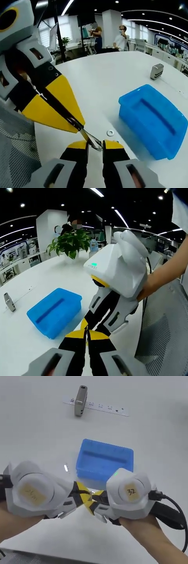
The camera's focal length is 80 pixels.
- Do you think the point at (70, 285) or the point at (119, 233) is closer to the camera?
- The point at (119, 233)
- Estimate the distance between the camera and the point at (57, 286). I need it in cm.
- About 41.0 centimetres
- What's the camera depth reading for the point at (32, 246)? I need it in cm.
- About 363.3 centimetres
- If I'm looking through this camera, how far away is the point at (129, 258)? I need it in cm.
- About 6.8 centimetres
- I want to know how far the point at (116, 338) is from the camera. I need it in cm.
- About 18.4 centimetres
